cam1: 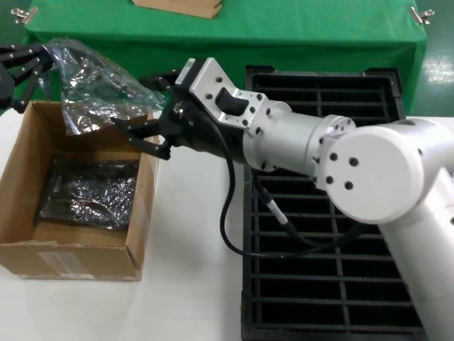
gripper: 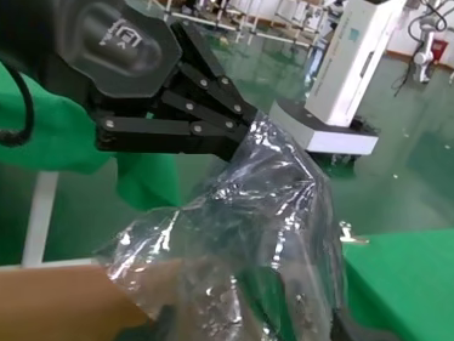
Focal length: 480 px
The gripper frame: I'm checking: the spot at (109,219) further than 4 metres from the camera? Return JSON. {"estimate": false}
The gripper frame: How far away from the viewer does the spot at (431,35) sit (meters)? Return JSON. {"estimate_m": 2.92}
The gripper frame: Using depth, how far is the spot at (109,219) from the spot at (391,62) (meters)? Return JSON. {"estimate_m": 6.63}
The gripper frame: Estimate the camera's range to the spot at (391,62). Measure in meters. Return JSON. {"estimate_m": 7.54}
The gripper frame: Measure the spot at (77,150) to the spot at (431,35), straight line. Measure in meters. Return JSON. {"estimate_m": 2.49}
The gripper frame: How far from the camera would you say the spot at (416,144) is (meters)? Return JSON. {"estimate_m": 4.34}
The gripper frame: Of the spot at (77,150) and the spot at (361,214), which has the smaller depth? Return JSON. {"estimate": "spot at (77,150)"}
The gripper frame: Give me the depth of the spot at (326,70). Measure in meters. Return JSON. {"estimate_m": 3.13}
